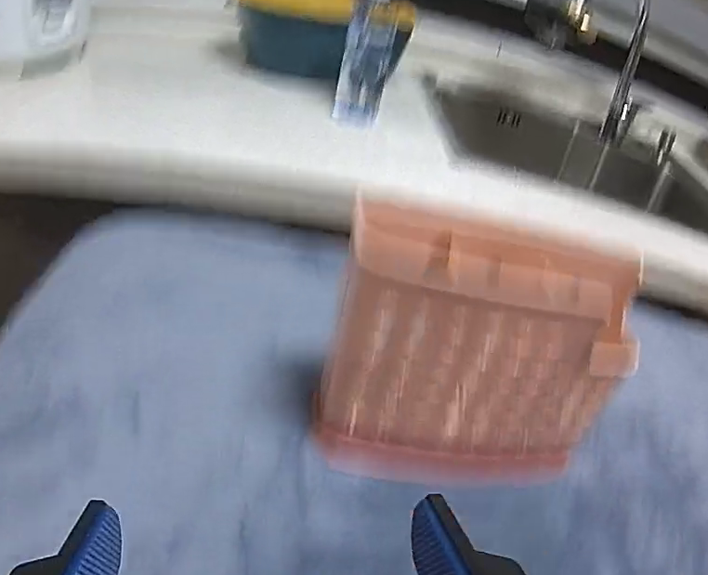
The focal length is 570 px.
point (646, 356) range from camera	20.0 inches
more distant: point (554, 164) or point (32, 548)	point (554, 164)
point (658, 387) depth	18.4 inches
